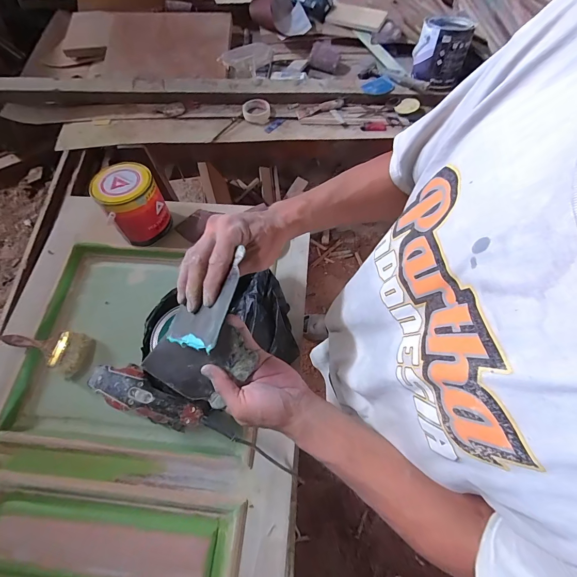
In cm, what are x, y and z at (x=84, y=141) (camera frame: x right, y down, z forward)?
(-67.0, -48.2, 105.6)

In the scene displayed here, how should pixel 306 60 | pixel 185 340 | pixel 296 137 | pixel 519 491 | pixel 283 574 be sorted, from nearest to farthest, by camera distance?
1. pixel 519 491
2. pixel 185 340
3. pixel 283 574
4. pixel 296 137
5. pixel 306 60

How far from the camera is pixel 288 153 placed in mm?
1091

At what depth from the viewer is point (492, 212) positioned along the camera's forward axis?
219 millimetres

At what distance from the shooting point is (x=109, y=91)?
3.561ft

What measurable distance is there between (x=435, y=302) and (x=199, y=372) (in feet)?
0.94

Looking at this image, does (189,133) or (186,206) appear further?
(189,133)

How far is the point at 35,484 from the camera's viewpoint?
683 millimetres

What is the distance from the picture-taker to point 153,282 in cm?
89.0

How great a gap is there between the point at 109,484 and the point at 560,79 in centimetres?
90.6

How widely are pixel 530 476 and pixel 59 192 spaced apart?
7.099 feet

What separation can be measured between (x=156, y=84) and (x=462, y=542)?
136.0 cm

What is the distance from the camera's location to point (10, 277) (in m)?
1.75

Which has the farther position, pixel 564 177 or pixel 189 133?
pixel 189 133

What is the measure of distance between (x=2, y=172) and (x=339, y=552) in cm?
266.7

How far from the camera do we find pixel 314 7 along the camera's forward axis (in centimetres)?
112.6

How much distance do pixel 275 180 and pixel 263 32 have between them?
0.73 meters

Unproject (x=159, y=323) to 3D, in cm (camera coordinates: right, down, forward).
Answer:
(-26.4, 7.1, 65.5)

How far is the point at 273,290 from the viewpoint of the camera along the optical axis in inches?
27.38

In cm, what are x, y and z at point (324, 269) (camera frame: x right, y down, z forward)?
(19.2, -10.1, 171.9)

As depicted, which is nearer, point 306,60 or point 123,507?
point 123,507

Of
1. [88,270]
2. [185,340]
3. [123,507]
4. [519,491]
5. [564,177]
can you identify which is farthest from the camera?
[88,270]

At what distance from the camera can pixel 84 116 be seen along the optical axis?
1.11 m
